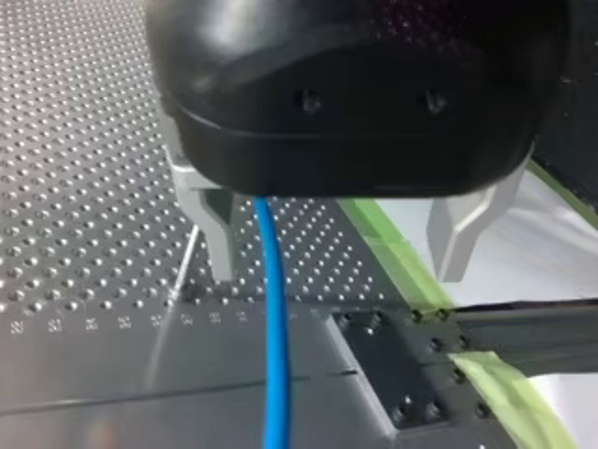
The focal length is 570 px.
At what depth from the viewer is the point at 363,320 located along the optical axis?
1.402 feet

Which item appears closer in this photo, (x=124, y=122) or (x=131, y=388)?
(x=131, y=388)

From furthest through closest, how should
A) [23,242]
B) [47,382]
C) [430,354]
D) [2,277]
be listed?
[430,354], [23,242], [2,277], [47,382]

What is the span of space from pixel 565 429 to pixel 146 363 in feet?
0.99

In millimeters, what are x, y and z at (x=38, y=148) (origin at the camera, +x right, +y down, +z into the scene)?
(-212, -61, 463)

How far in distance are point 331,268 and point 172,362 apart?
0.18 m

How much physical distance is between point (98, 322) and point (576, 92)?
786 mm

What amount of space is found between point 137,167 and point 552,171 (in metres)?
0.68

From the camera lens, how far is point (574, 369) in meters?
0.50

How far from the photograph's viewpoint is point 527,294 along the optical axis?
56.0cm

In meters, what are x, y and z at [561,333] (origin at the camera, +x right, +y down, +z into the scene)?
(0.250, 0.104, 0.541)

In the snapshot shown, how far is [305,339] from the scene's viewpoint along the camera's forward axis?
396 mm

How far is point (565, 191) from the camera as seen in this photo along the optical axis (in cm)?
86.1

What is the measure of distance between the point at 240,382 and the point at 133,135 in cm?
28.6

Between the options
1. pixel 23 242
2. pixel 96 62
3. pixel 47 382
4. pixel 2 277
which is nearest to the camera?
pixel 47 382

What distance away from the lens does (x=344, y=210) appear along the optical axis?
56.2 cm

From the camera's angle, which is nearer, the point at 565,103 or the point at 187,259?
the point at 187,259

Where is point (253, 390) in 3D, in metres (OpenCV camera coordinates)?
(-0.028, 0.101, 0.345)

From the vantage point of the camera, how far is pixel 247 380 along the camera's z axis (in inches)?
13.74

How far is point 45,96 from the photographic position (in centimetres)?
53.6

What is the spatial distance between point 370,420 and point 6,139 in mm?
358

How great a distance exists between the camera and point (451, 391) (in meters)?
0.41

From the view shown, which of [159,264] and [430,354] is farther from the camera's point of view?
[430,354]
